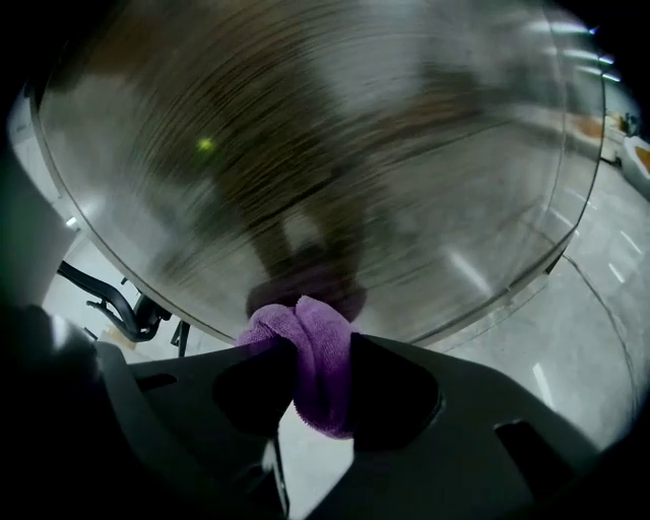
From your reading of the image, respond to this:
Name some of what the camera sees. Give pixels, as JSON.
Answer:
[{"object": "brushed steel cabinet door", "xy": [335, 153]}, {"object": "bunched purple cloth", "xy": [310, 354]}]

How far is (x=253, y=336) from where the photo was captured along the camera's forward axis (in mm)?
97
